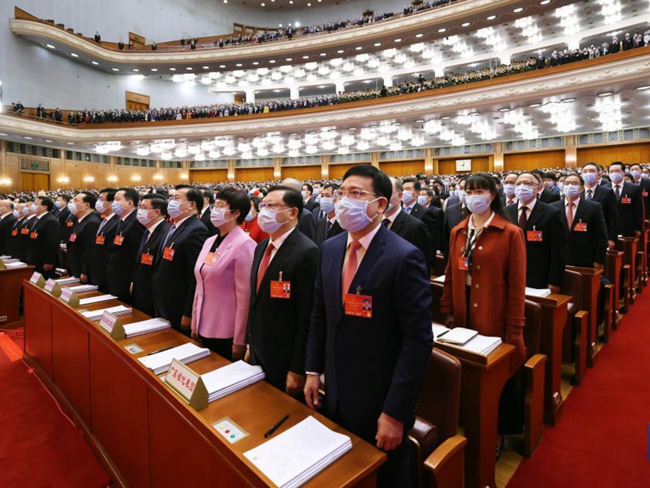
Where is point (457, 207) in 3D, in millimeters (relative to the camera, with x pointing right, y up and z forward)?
(1467, 408, 4401)

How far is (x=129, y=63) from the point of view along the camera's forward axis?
77.4 ft

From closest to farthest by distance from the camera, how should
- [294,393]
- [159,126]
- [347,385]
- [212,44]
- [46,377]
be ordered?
1. [347,385]
2. [294,393]
3. [46,377]
4. [159,126]
5. [212,44]

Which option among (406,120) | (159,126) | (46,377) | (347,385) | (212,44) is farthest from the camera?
(212,44)

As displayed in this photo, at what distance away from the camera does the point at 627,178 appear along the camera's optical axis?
6.30 m

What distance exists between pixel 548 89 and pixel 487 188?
42.9ft

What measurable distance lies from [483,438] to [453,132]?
19.1m

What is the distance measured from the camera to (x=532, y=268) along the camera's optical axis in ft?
10.7

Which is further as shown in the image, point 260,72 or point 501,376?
point 260,72

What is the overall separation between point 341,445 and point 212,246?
1.59 meters

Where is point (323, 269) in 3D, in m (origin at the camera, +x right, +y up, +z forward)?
(-0.01, -0.11, 1.64)

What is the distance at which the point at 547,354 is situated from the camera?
2546 mm

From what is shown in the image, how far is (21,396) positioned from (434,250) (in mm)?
4215

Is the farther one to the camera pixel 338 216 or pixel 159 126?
pixel 159 126

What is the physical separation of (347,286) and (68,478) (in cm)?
216

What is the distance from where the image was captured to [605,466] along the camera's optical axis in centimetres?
214

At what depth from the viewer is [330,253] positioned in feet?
5.40

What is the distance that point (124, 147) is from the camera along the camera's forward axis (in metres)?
21.9

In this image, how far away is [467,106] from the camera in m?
14.7

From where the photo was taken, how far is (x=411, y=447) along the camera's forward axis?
5.03ft

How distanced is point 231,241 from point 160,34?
31.0 metres

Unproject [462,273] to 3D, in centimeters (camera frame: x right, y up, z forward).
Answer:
(87, -19, 251)
